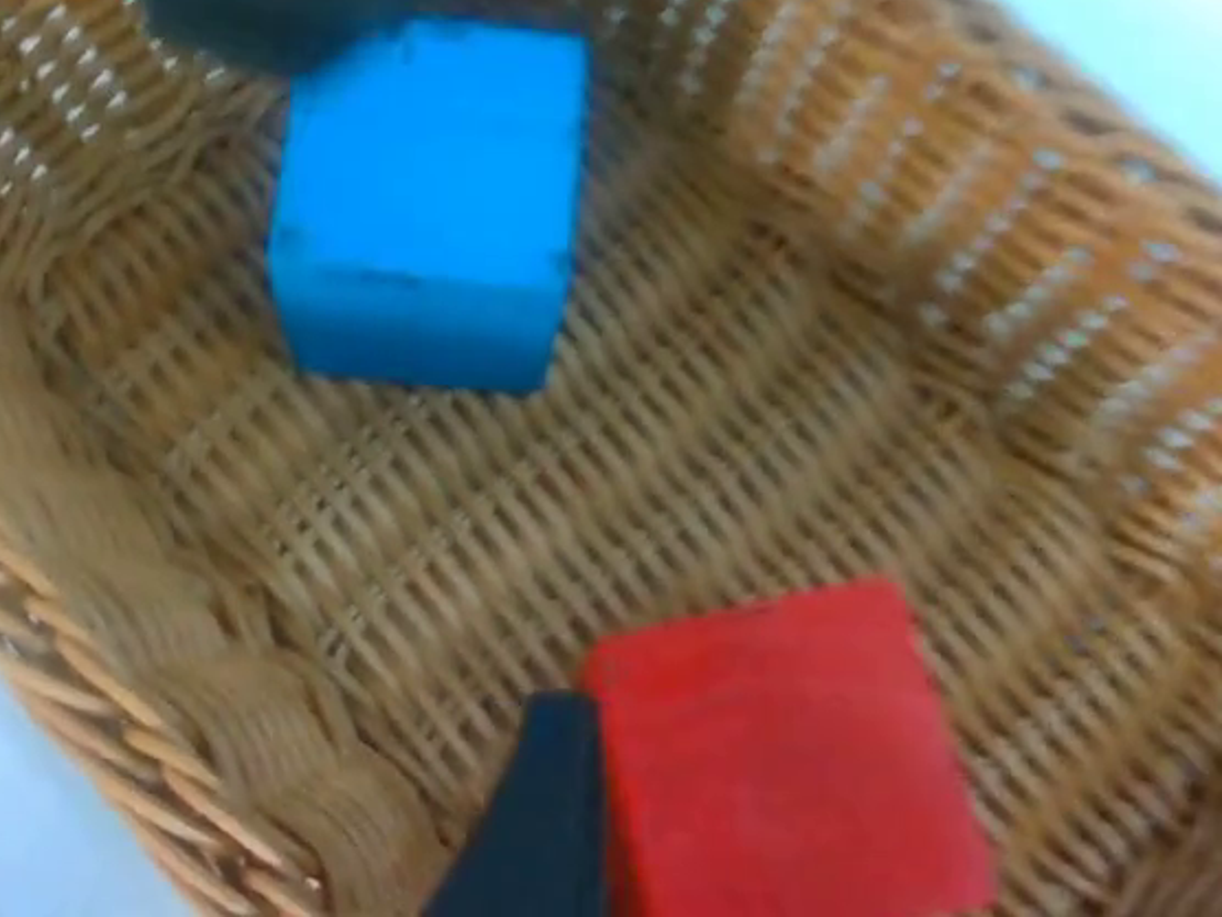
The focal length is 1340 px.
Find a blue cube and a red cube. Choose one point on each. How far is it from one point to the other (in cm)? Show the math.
Blue cube: at (423, 234), depth ≈ 22.3 cm
Red cube: at (785, 779), depth ≈ 19.5 cm
Offset in the image plane ≈ 9.9 cm
Depth offset = 22.3 − 19.5 = 2.8 cm
Total distance = √(offset in the image plane² + depth offset²) = √(9.9² + 2.8²) = 10.3 cm
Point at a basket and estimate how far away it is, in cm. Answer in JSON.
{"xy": [897, 306], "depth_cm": 27.3}
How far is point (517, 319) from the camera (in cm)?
23.3
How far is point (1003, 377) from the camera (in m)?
0.26
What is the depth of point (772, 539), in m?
0.26
